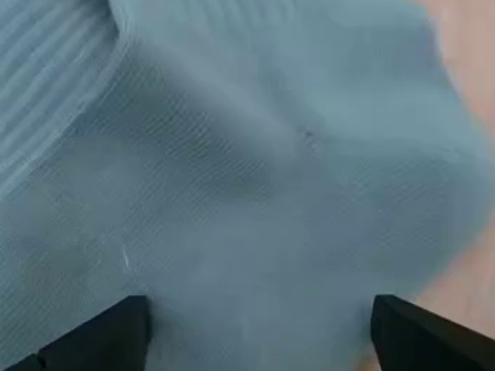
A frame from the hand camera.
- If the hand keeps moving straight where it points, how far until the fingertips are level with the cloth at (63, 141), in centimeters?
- 1.5 cm
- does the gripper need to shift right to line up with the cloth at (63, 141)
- no
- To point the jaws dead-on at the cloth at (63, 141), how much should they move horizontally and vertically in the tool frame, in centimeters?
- 4.7 cm to the left / 3.8 cm up
